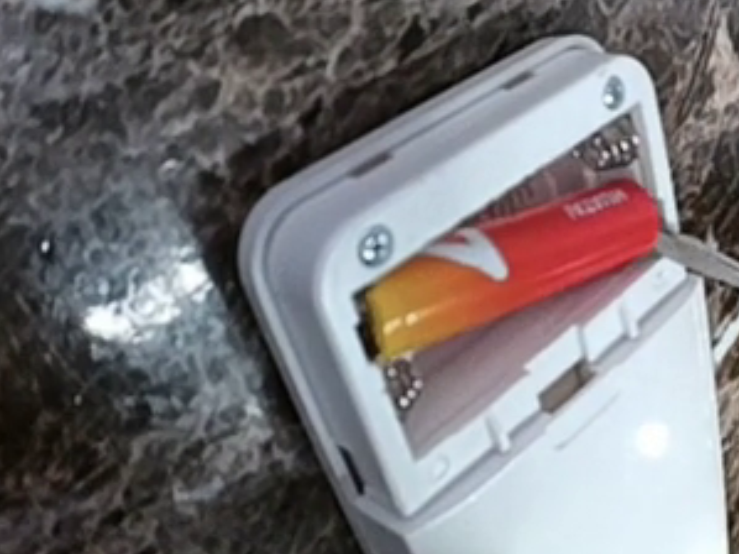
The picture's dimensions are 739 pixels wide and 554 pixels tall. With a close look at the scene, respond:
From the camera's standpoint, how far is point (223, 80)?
80 mm

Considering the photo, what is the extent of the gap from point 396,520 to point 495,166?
39 mm

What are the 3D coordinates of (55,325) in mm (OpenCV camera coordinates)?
(-29, 5, 76)

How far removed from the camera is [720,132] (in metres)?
0.132

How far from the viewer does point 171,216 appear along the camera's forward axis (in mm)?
81

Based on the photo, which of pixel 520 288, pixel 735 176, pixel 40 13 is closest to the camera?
pixel 40 13

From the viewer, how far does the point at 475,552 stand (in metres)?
0.094

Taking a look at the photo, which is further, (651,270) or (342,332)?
(651,270)

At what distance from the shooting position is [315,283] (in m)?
0.076

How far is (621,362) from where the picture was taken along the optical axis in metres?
0.101

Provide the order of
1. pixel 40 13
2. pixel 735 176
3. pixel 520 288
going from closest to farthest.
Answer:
pixel 40 13
pixel 520 288
pixel 735 176

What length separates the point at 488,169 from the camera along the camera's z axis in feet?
0.274

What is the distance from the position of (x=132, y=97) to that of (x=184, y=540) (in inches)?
1.90

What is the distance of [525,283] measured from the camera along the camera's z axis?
0.089 m

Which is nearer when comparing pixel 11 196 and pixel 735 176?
pixel 11 196

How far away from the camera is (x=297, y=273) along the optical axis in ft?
0.251

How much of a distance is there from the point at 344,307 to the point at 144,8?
3.3 cm

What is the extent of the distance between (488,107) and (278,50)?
0.075 feet

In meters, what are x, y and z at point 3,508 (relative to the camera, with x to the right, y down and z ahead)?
(-0.036, 0.024, 0.077)

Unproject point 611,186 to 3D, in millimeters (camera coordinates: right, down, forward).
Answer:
(29, -10, 97)

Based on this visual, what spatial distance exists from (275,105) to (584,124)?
0.034 meters
